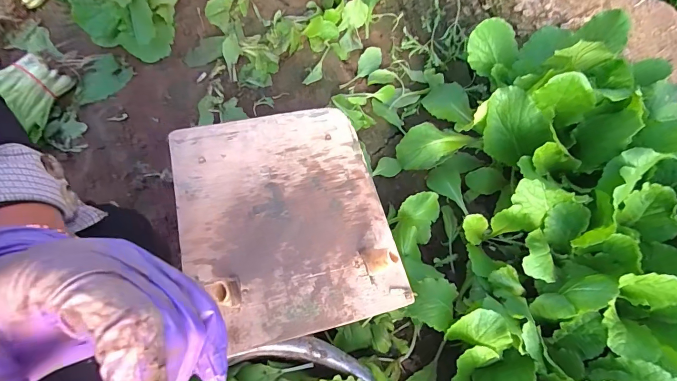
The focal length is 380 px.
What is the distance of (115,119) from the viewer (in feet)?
2.559

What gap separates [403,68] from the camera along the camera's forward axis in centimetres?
84.0

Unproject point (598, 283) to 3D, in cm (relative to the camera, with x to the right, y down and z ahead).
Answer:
(35.4, 12.6, 51.4)

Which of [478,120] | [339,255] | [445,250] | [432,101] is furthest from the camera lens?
[432,101]

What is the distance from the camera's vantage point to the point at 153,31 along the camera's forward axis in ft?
2.599

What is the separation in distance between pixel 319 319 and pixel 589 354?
0.388m

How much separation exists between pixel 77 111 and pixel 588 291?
974 millimetres

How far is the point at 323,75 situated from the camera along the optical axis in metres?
0.834

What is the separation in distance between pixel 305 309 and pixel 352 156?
0.741ft

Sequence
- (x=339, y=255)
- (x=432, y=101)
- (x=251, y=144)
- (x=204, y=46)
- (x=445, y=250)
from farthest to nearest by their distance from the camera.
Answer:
(x=204, y=46)
(x=432, y=101)
(x=445, y=250)
(x=251, y=144)
(x=339, y=255)

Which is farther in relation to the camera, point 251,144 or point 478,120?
point 478,120

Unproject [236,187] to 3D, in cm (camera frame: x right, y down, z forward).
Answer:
(-13.9, -0.4, 51.5)

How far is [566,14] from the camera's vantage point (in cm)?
74.6

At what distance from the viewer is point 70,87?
0.787 metres

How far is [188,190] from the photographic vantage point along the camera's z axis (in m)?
0.508

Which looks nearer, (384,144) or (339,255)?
(339,255)

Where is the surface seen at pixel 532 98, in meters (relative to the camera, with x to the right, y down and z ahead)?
(0.297, -0.141, 0.578)

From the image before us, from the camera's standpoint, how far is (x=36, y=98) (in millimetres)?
739

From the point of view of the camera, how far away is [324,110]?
1.924 ft

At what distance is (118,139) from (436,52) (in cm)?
68.4

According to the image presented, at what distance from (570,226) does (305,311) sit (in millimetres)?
422

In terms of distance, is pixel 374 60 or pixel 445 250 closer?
pixel 445 250

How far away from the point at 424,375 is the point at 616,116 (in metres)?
0.482
